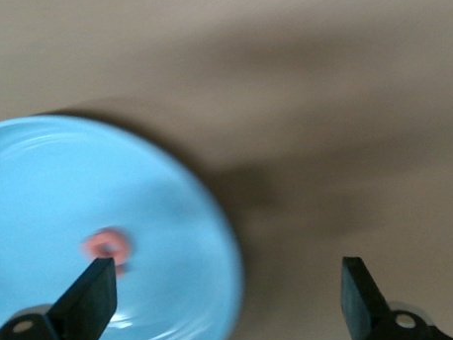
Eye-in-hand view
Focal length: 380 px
In the gripper's forward direction, the gap from the tips to the blue plate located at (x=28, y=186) measures 7.6 centimeters.
In the wrist camera image, the vertical offset of the blue plate from the gripper's pointing line is 1.5 centimeters up.
Taken left-right from the claw, the blue plate is located 13.2 centimeters left.
